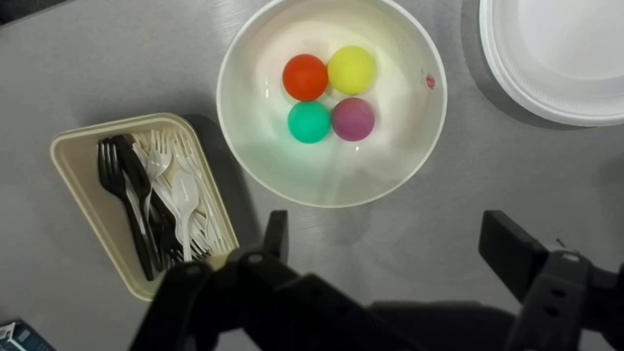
The green ball near (309, 122) has a width of 39 millimetres.
Between the rectangular beige tray near (80, 158) and the green ball near (309, 122), the distance is 246 millimetres.
Seen from the camera, of the orange-red ball near (305, 77) and the rectangular beige tray the further one is the rectangular beige tray.
The width of the orange-red ball near (305, 77) is 39 millimetres.
